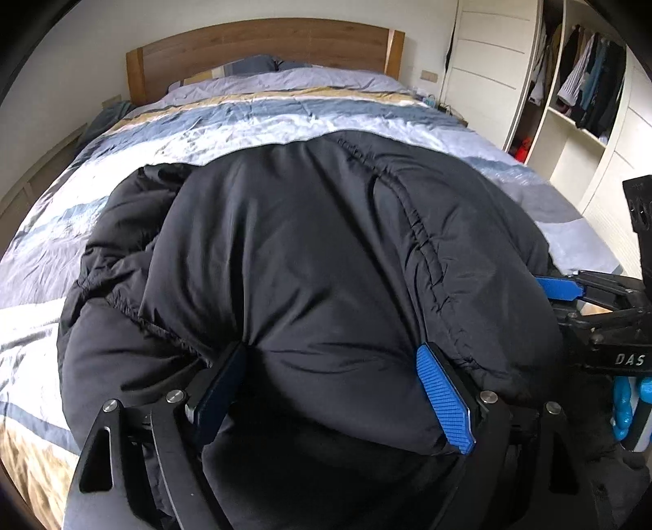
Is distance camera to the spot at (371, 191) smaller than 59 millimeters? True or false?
False.
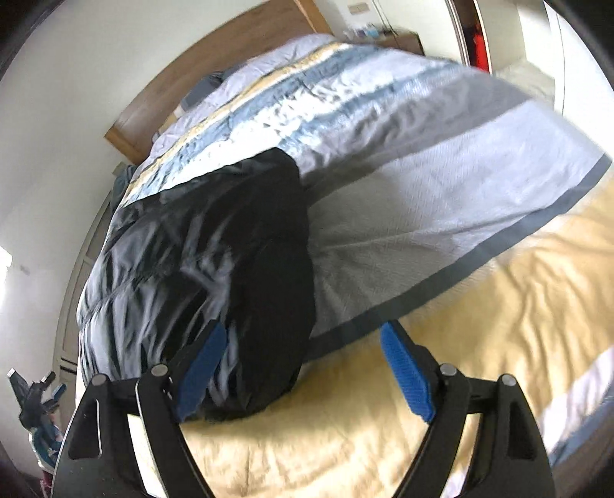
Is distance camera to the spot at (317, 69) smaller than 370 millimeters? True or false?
False.
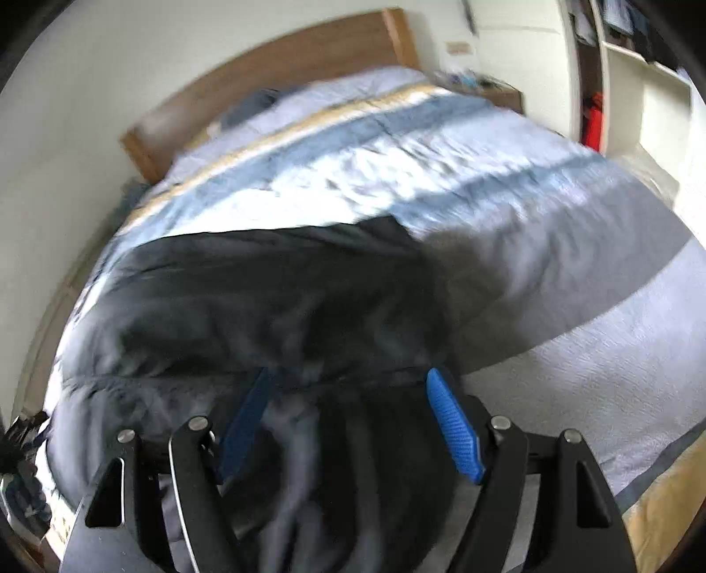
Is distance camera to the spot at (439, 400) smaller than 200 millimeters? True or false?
True.
